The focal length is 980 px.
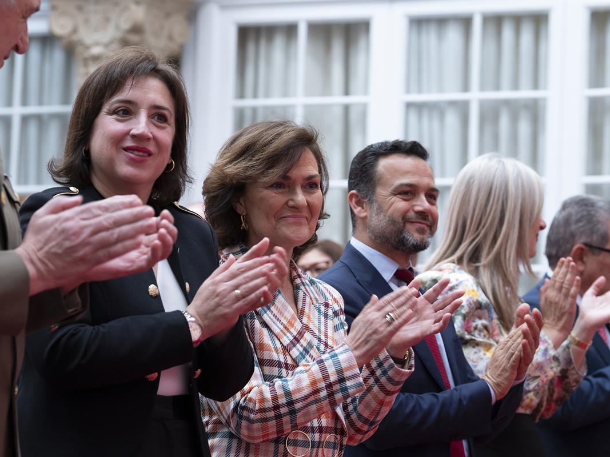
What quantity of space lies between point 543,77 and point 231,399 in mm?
4879

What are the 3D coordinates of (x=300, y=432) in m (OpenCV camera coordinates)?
(-0.01, 0.61, 2.94)

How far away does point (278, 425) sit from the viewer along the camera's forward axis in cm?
279

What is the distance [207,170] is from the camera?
745 centimetres

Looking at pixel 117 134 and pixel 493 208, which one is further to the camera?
pixel 493 208

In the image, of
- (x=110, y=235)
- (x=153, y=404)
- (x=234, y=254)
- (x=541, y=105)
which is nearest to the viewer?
(x=110, y=235)

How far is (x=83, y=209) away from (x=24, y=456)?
0.75 metres

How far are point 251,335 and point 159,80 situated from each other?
81 cm

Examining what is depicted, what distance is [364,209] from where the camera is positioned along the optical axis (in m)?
4.08

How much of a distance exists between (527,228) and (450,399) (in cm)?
122

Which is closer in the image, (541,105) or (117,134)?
(117,134)

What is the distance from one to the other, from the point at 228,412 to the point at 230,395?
0.15 m

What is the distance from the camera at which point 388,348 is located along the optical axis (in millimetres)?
3142

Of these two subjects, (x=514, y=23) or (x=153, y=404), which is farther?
(x=514, y=23)

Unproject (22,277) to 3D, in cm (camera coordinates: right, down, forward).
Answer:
(-54, 9, 187)

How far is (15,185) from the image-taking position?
7794 millimetres

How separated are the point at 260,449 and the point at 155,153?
0.92 m

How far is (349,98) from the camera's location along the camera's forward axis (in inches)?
288

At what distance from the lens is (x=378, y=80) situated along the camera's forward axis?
7.25 meters

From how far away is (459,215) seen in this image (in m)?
4.47

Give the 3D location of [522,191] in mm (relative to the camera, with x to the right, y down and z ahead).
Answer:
(992, -168, 4459)

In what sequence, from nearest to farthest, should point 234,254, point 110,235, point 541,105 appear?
point 110,235 < point 234,254 < point 541,105

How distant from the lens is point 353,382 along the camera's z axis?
281cm
